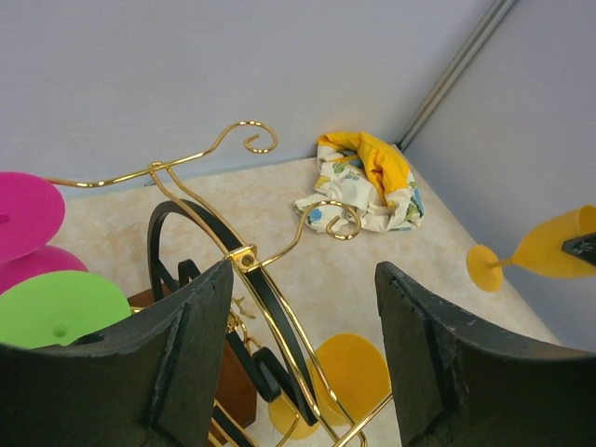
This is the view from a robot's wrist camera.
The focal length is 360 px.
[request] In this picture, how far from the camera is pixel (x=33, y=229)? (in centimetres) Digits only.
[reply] 24.3
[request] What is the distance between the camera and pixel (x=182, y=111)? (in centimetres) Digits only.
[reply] 55.8
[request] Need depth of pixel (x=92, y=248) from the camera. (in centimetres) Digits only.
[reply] 50.6
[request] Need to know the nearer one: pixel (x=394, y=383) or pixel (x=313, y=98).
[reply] pixel (x=394, y=383)
